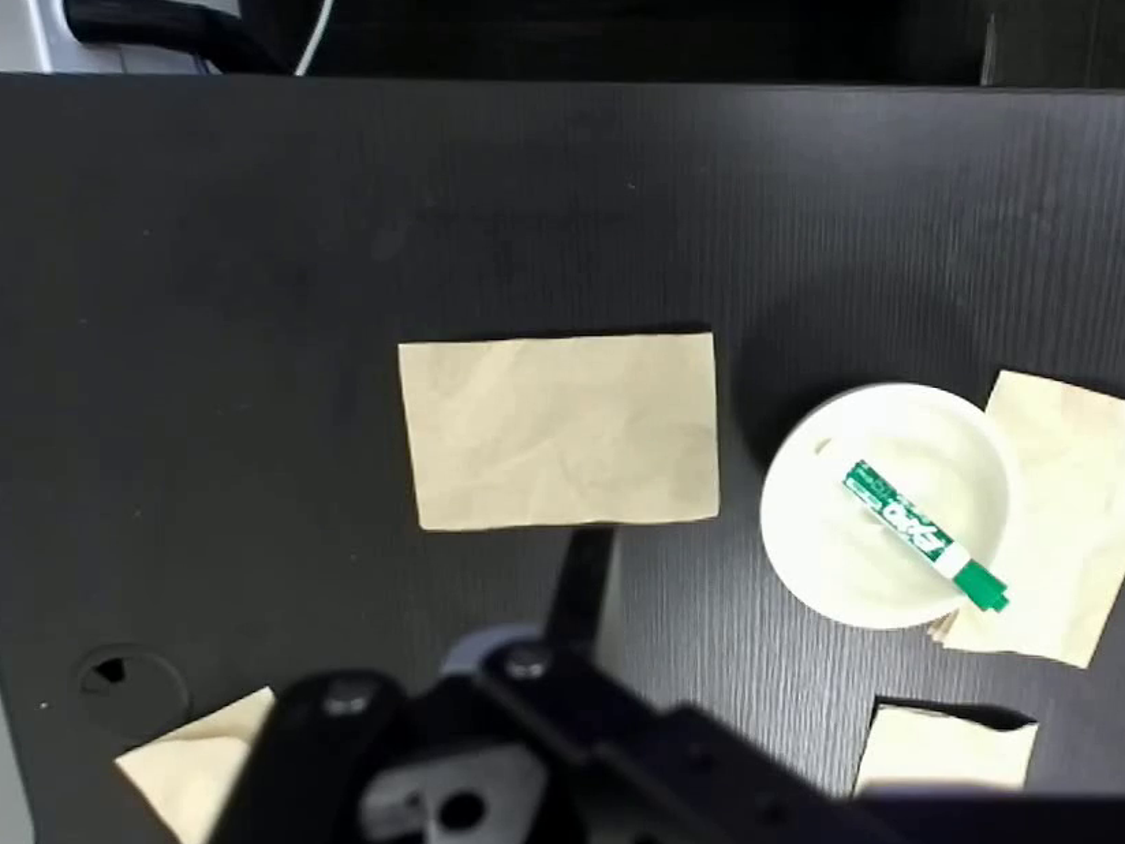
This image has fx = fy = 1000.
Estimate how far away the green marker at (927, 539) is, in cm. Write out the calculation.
Actual span ≈ 10.7 cm
Opposite edges: (846, 466), (1003, 607)
Span in pixels = √((1003 − 846)² + (607 − 466)²) = 211 px
Depth = focal length × actual span ÷ span in pixels = 1000 × 10.7 ÷ 211 = 50.7 cm
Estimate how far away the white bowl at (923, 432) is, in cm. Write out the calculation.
Actual span ≈ 13.4 cm
Opposite edges: (830, 618), (943, 391)
Span in pixels = √((943 − 830)² + (618 − 391)²) = 254 px
Depth = focal length × actual span ÷ span in pixels = 1000 × 13.4 ÷ 254 = 52.8 cm
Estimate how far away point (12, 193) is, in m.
0.485
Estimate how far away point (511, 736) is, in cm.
10.7
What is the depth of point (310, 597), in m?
0.568
